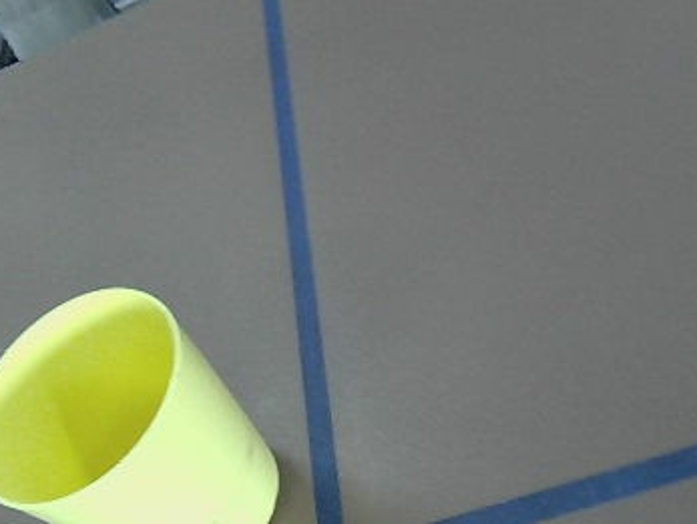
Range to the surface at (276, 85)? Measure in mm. 491 mm
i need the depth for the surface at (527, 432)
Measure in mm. 310 mm
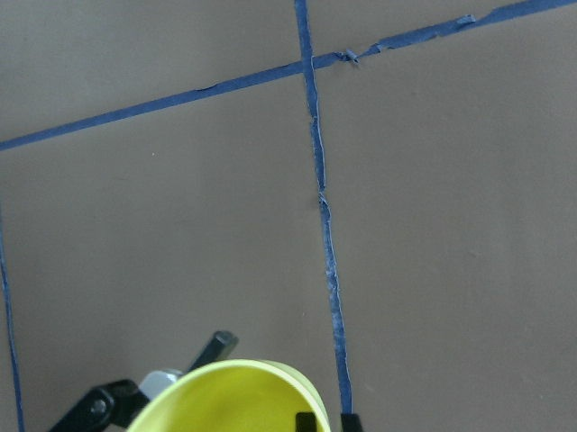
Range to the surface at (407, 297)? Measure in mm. 321 mm
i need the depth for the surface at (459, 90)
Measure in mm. 301 mm
